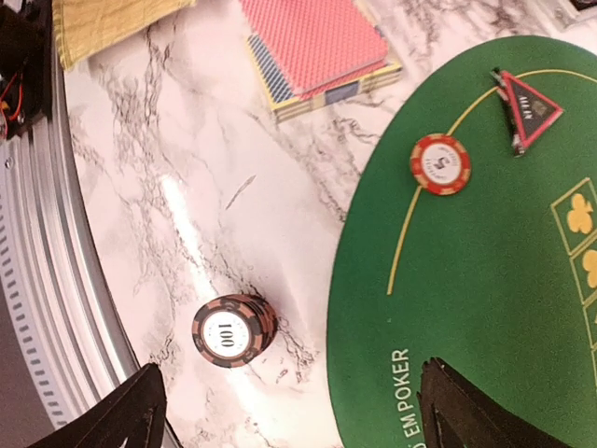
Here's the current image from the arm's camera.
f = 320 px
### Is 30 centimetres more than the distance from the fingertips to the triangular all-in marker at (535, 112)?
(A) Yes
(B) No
(A)

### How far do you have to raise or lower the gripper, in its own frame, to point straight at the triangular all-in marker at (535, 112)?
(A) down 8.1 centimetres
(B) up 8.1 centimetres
(B)

